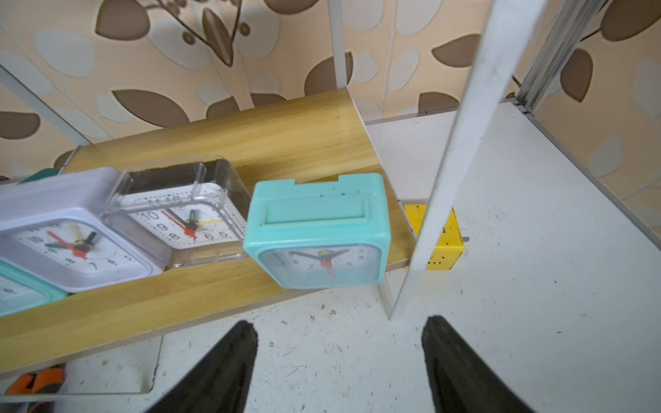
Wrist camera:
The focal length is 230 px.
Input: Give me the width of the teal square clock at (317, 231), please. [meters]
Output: About 0.063 meters.
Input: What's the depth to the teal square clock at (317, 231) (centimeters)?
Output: About 9.9 centimeters.
